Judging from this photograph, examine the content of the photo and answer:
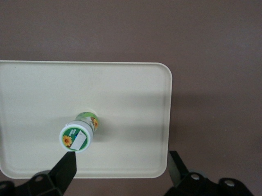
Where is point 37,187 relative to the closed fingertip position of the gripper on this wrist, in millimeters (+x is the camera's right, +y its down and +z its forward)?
(-44, -3, -67)

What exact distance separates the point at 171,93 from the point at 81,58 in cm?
20.7

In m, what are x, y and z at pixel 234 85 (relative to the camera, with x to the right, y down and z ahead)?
(0.227, -0.028, 0.349)

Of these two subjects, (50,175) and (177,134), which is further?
(177,134)

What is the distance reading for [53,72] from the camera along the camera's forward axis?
1.081 feet

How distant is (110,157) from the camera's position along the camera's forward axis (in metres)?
0.371

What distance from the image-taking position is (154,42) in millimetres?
327

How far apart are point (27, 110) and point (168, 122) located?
1.023 ft

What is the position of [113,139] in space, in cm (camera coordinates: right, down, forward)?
(-4.5, 9.6, 36.3)

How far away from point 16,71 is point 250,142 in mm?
552

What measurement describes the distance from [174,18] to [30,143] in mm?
418

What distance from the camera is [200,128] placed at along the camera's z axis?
14.41 inches

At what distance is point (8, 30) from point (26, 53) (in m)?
0.054

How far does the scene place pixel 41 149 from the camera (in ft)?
1.185

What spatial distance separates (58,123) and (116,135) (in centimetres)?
13.4

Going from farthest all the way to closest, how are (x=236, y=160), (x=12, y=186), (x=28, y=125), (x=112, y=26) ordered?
(x=236, y=160), (x=28, y=125), (x=112, y=26), (x=12, y=186)

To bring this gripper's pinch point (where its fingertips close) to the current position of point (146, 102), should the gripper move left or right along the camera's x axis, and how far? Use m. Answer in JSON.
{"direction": "right", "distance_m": 0.040}

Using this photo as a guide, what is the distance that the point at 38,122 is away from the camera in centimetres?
34.9

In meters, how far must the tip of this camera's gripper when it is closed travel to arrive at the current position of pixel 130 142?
0.216

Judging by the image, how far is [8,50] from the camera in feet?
1.051

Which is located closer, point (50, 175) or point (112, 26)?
point (50, 175)

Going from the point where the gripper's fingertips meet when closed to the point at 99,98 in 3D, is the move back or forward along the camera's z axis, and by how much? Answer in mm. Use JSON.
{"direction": "forward", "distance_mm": 189}

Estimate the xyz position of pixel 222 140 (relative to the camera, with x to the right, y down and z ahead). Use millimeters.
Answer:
(213, 102, 373)

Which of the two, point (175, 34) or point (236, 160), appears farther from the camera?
point (236, 160)

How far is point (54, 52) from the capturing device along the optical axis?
1.063 feet

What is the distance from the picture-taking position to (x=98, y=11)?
1.025ft

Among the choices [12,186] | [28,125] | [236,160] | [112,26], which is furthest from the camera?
[236,160]
